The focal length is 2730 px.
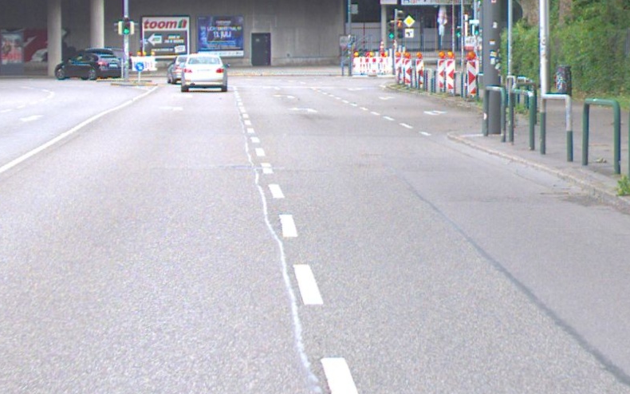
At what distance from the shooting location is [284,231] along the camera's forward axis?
2312cm

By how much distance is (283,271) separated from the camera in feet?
63.5

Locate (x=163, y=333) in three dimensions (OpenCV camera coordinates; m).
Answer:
(-0.83, 0.74, 15.02)

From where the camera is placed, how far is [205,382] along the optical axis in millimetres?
12892

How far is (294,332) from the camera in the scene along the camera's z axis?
15123 millimetres

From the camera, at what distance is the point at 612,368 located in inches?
536

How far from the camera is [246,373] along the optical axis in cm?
1331

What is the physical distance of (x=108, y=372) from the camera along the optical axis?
522 inches

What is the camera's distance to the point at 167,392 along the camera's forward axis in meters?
12.5

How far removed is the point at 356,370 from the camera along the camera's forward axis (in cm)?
1339
